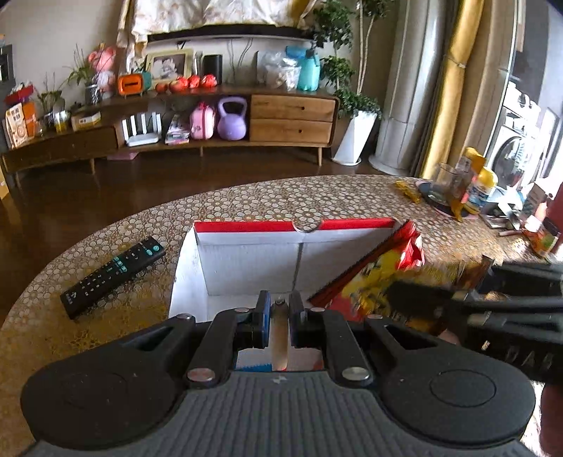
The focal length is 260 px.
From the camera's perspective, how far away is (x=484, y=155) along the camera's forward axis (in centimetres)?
117.9

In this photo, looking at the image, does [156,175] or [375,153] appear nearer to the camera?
[156,175]

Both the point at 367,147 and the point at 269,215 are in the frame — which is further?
the point at 367,147

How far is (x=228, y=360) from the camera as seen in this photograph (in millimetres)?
71

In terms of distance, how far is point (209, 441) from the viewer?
4.0 cm

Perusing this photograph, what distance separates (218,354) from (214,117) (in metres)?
1.487

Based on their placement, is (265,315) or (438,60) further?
(438,60)

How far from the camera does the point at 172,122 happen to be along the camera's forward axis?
1370 millimetres

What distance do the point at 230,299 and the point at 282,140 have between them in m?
1.315

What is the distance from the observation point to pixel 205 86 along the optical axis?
1.300 m

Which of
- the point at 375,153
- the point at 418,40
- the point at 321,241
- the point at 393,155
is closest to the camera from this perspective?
the point at 321,241

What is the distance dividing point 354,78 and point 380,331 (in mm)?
1702

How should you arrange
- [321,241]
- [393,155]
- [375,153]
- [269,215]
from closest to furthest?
1. [321,241]
2. [269,215]
3. [393,155]
4. [375,153]

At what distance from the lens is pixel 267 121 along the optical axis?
1355 millimetres

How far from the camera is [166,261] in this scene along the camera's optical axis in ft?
1.022

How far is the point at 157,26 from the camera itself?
3.450 feet

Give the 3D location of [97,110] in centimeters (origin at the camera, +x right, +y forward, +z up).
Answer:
(-111.2, 120.2, 76.4)

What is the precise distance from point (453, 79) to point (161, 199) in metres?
1.751

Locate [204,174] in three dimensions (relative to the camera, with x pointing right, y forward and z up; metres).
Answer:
(-0.417, 1.405, 0.336)

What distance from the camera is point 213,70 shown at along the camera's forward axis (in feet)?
4.321

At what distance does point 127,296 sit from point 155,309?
0.042 metres

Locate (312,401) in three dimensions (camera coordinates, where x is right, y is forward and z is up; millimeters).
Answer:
(8, 51, -38)

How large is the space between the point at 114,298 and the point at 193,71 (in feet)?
5.137
